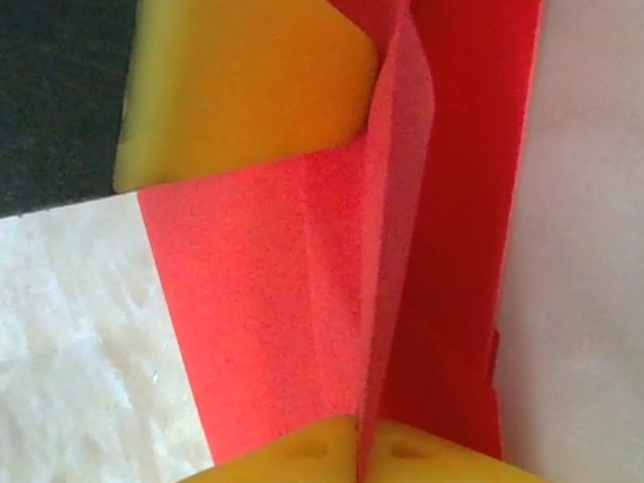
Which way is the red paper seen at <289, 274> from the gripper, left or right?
Looks like left.

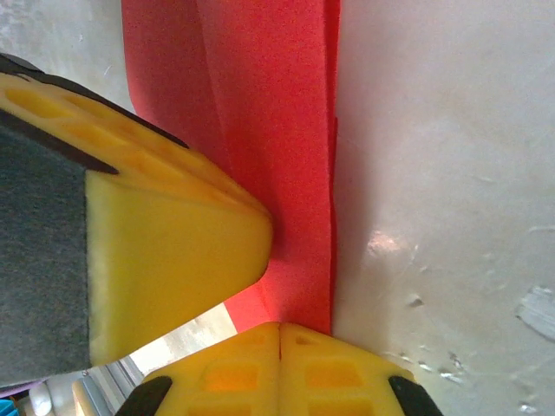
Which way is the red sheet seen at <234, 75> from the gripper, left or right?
Looks like left.

